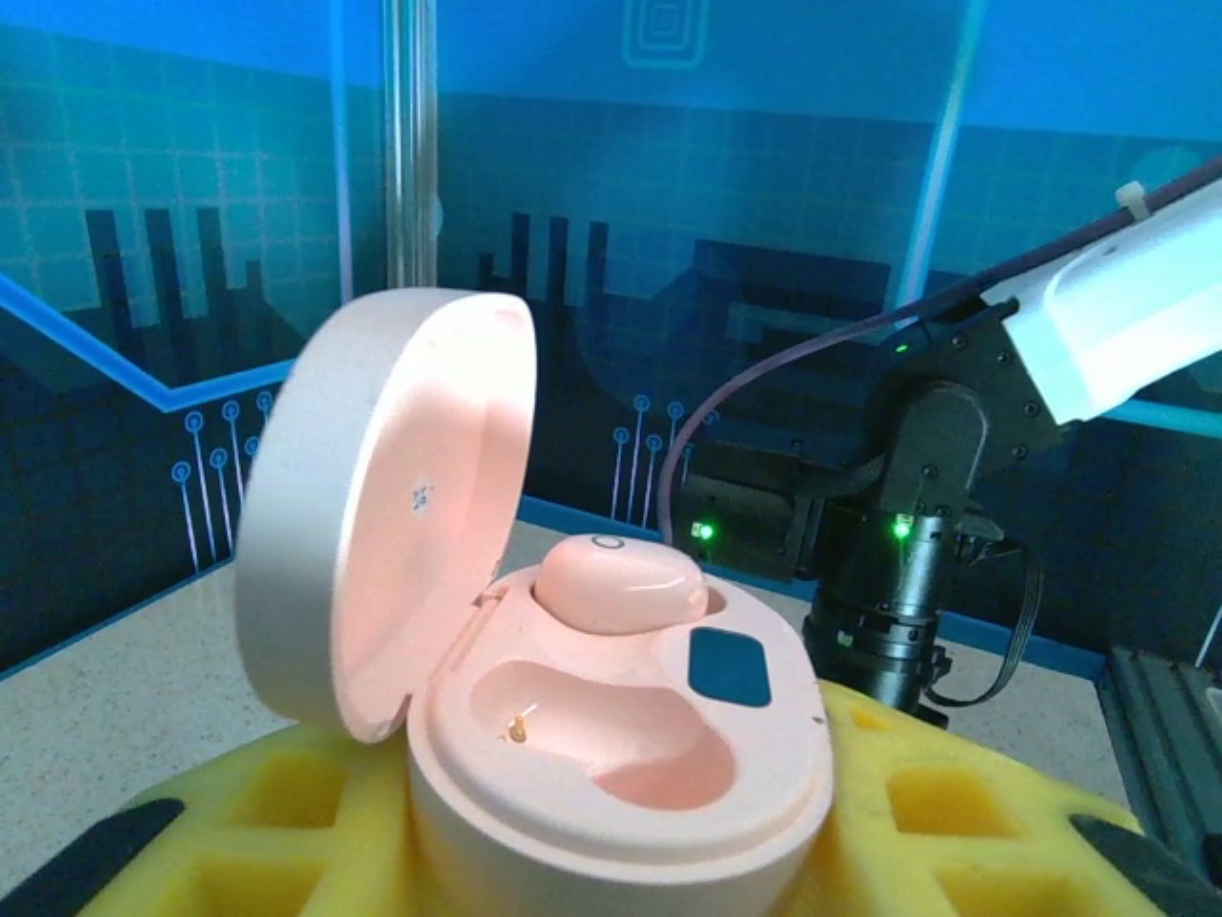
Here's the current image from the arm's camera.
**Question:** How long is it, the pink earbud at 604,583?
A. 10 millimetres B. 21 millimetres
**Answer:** B

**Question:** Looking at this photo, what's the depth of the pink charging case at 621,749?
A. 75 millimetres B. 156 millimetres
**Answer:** A

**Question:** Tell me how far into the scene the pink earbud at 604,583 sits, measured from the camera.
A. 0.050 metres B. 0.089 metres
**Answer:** B

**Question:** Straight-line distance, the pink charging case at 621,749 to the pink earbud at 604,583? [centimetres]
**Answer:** 2.0 centimetres

